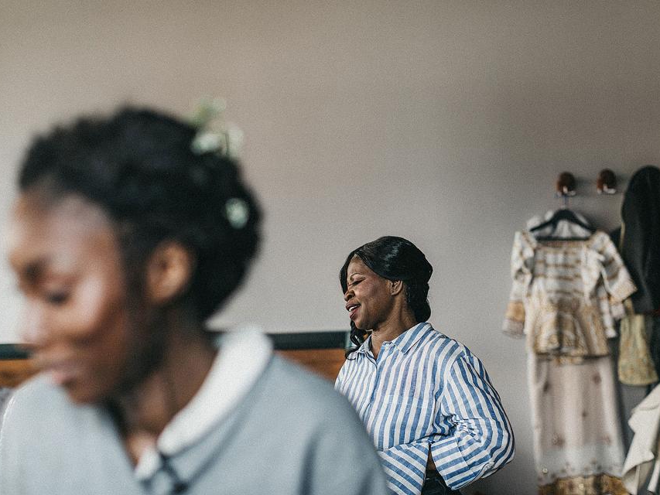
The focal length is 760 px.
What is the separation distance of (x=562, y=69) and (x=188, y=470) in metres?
3.66

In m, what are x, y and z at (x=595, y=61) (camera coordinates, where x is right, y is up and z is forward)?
(1.39, 0.97, 3.99)

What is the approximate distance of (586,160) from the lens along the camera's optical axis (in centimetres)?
398

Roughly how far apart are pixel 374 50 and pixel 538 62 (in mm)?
863

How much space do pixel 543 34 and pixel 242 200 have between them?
3.57 m

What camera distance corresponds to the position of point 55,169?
737 mm

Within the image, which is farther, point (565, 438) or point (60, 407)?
point (565, 438)

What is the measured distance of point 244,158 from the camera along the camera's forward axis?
3.99 metres

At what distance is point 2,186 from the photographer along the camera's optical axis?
406 cm

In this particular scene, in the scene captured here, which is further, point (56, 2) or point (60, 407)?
point (56, 2)

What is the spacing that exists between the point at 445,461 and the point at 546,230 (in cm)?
202

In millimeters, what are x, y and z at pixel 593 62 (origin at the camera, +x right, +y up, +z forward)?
(1376, 969, 3986)

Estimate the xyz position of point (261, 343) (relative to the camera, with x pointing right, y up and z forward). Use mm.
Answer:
(-79, -111, 883)

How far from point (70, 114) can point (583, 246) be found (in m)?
3.37

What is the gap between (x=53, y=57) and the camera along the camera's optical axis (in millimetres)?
4095

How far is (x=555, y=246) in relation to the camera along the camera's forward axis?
12.5 ft

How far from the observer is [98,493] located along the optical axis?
844 mm

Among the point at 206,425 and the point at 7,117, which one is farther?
the point at 7,117

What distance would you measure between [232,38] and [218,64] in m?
0.16

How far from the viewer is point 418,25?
401cm

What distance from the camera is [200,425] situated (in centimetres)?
81
